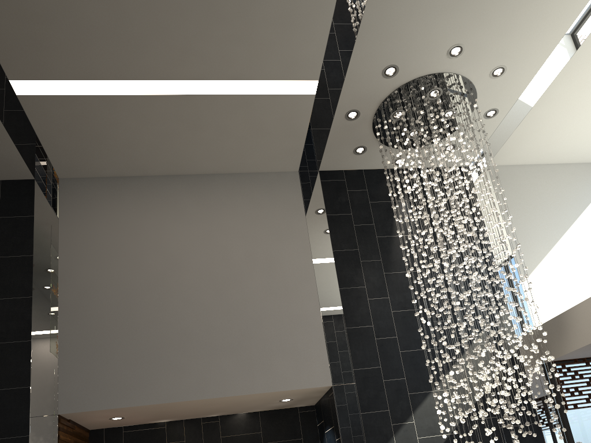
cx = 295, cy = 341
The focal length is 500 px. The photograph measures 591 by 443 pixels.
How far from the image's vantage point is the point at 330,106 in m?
5.97

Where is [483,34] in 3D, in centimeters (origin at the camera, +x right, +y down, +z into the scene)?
(199, -325, 527)

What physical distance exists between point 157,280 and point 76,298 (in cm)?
98

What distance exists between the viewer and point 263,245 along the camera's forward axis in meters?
6.65

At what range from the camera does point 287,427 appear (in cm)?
724

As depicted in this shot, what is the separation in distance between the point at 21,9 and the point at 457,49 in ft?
14.2

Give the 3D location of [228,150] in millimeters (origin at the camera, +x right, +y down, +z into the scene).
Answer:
(-868, -2476, 6477)

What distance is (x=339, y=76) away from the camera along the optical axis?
5.55m

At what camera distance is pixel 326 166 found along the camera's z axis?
23.2 ft

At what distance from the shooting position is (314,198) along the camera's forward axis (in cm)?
698

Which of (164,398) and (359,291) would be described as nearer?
(164,398)

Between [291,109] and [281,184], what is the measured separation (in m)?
1.20

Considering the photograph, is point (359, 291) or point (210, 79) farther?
point (359, 291)

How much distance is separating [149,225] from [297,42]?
2863 mm

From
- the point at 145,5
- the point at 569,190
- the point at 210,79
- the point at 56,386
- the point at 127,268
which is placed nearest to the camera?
the point at 145,5

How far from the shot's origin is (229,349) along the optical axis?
615 centimetres

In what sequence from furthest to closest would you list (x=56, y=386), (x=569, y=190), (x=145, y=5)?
(x=569, y=190), (x=56, y=386), (x=145, y=5)

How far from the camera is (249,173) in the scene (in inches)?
274

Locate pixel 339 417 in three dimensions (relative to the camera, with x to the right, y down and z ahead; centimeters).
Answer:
(54, 93, 607)

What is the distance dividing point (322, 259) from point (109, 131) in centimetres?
302

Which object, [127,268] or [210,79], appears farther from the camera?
[127,268]

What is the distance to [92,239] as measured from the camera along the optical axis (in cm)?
635

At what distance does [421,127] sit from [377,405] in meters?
3.46
